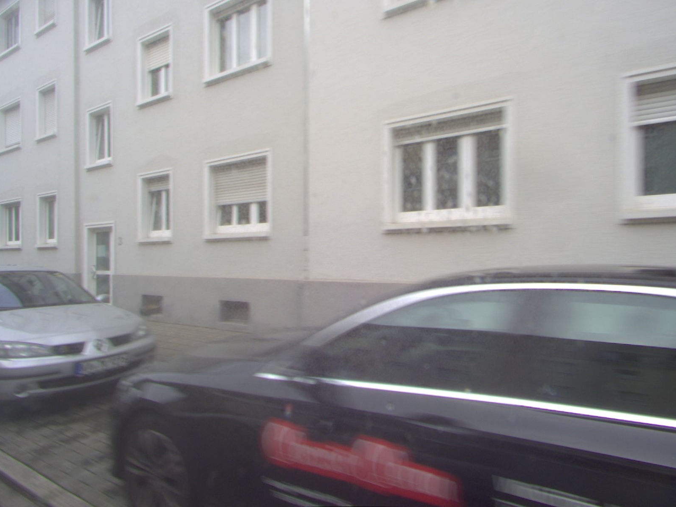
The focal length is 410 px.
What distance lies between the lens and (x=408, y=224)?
242 inches

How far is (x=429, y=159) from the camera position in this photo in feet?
19.8

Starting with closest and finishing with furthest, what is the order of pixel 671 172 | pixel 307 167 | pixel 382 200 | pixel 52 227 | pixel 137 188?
pixel 382 200 → pixel 307 167 → pixel 137 188 → pixel 52 227 → pixel 671 172

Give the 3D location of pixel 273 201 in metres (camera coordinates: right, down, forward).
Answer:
(-1.17, -0.91, 7.66)

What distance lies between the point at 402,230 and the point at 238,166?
4.09m

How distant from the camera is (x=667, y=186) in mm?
19652

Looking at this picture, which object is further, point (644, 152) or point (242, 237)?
point (242, 237)

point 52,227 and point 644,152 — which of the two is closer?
point 644,152

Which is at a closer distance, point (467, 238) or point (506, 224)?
point (506, 224)

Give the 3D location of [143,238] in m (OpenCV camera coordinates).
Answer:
(-4.52, -0.33, 9.79)

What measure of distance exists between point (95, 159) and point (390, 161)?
9357 millimetres

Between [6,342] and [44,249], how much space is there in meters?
10.7

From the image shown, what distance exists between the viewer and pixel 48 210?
515 inches

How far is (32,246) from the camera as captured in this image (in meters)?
13.2

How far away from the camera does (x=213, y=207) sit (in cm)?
876

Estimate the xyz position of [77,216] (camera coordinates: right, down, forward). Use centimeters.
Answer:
(-723, -100, 1175)

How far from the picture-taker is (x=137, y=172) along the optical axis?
33.1 ft

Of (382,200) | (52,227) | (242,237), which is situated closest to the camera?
(382,200)

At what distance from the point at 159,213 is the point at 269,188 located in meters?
4.06

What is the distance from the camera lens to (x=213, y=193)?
874 centimetres

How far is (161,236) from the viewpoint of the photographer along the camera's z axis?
9528mm

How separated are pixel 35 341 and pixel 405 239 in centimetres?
442

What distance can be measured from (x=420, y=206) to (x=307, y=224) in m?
20.7
